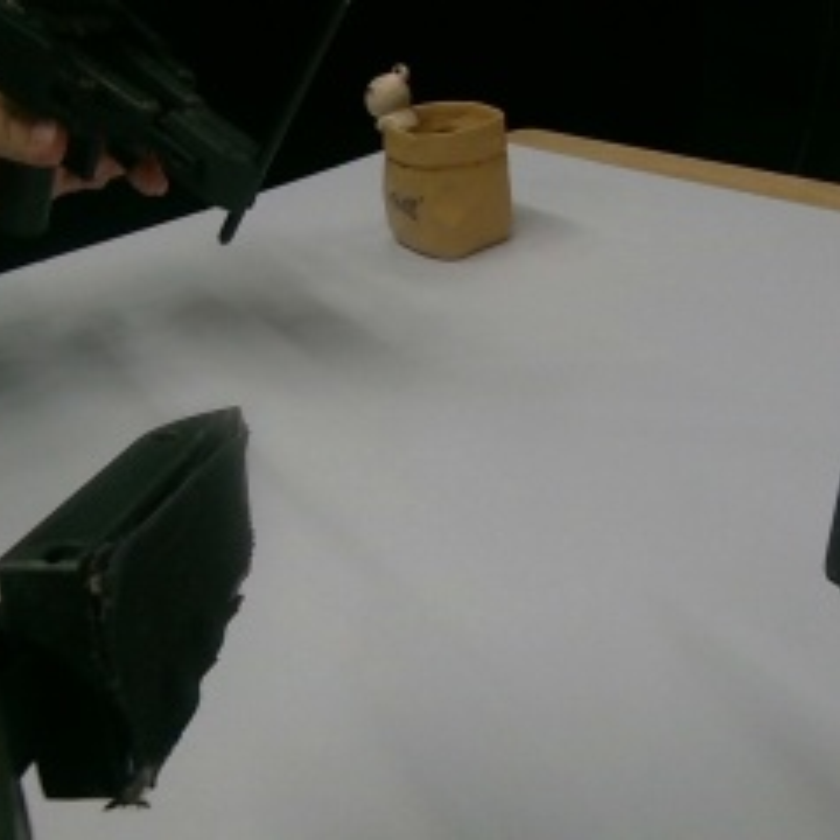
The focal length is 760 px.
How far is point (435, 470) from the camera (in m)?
0.299
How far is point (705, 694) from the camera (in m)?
0.204
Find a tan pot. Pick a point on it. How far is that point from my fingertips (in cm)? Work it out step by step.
Where the fingertips would meet: pixel (523, 477), depth ≈ 11.2 cm
Tan pot: pixel (446, 173), depth ≈ 43.4 cm
Forward = object depth − fingertip depth = 43.4 − 11.2 = 32.2 cm
Right of the fingertips ≈ -1.8 cm
Down from the fingertips ≈ -15.0 cm
Straight-line distance = √(forward² + right² + down²) = √(32.2² + (-1.8)² + (-15.0)²) = 35.6 cm
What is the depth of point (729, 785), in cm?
18.3
